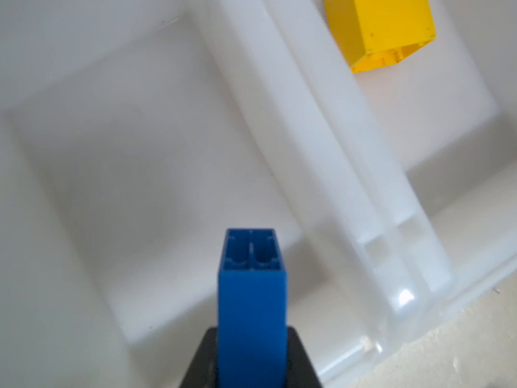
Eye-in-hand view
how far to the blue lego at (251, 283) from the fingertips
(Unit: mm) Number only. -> 35
